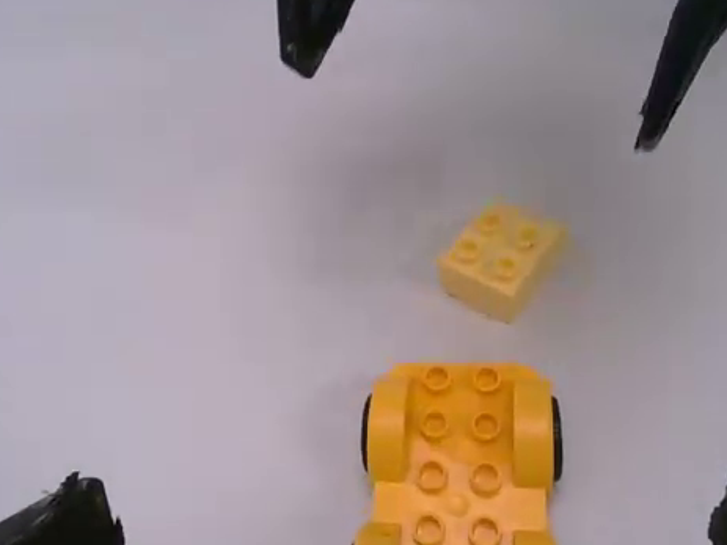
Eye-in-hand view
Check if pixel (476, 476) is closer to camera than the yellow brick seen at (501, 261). Yep
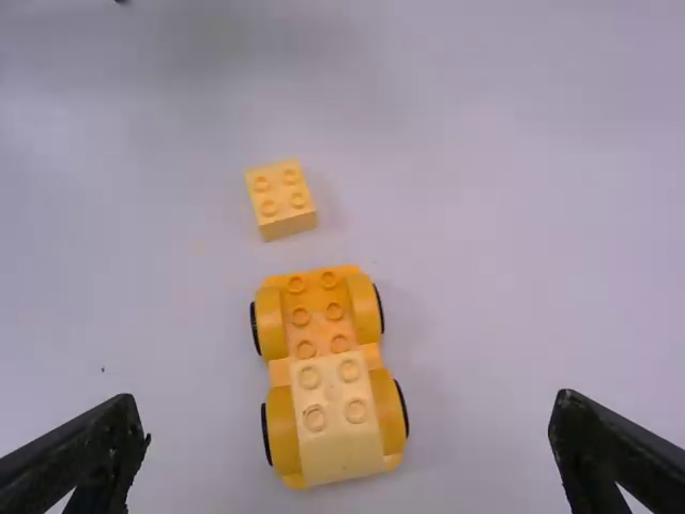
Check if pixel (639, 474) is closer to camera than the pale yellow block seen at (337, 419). Yep
